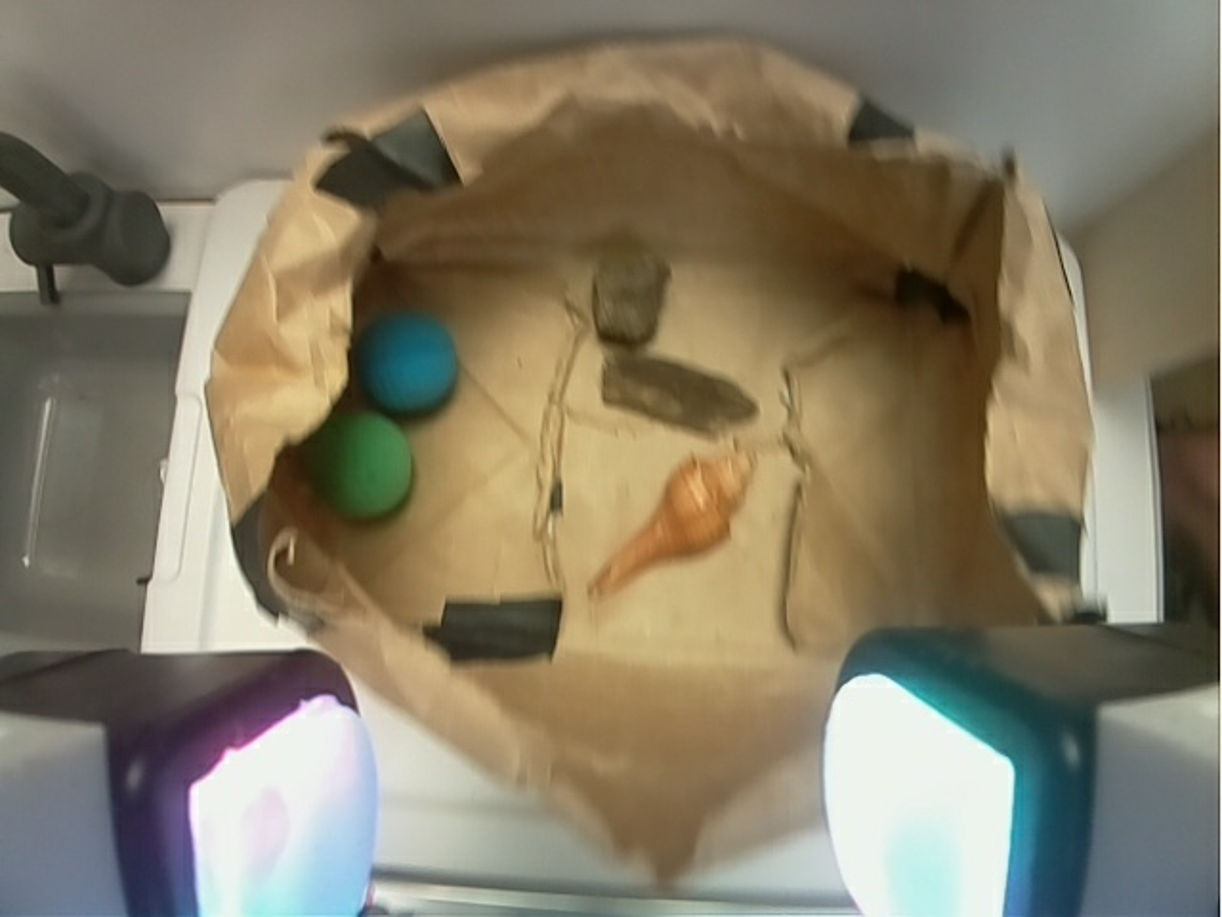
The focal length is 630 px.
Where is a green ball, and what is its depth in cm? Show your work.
Position in the image: (358, 457)
Edge pixels: (306, 466), (411, 466)
Size in pixels = 411 − 306 = 105 px
Physical size ≈ 3.9 cm
Depth = focal length × physical size ÷ size in pixels = 630 × 3.9 ÷ 105 = 23.4 cm
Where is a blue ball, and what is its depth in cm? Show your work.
Position in the image: (405, 348)
Edge pixels: (406, 314), (406, 411)
Size in pixels = 411 − 314 = 97 px
Physical size ≈ 4.0 cm
Depth = focal length × physical size ÷ size in pixels = 630 × 4.0 ÷ 97 = 26.0 cm
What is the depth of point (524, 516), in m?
0.27
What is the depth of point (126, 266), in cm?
28.1
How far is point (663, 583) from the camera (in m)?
0.26
